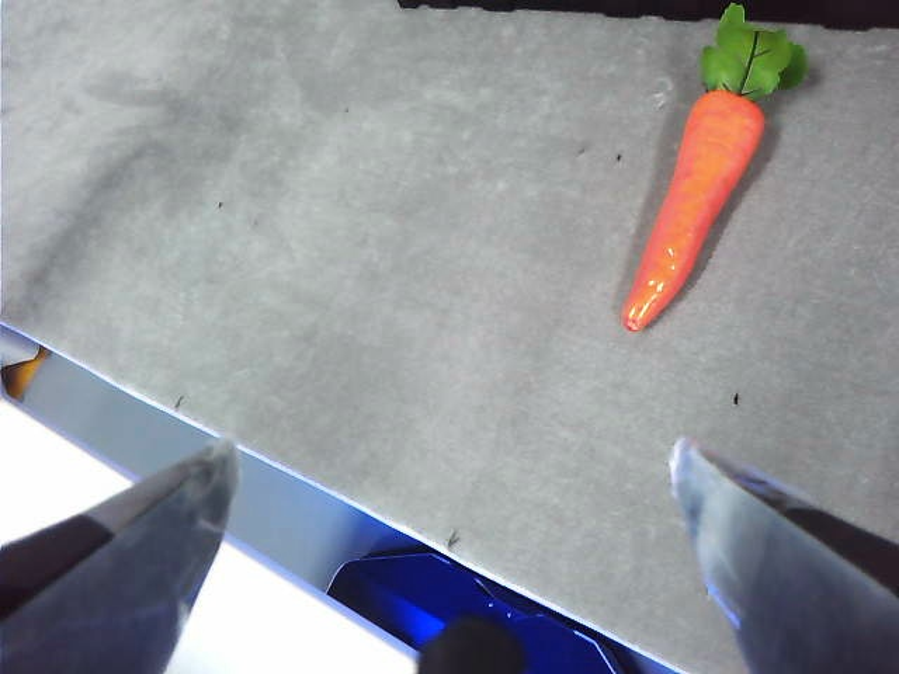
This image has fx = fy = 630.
The carrot at (753,62): nearer than 200 mm to the end effector's fingertips? (Y/N) N
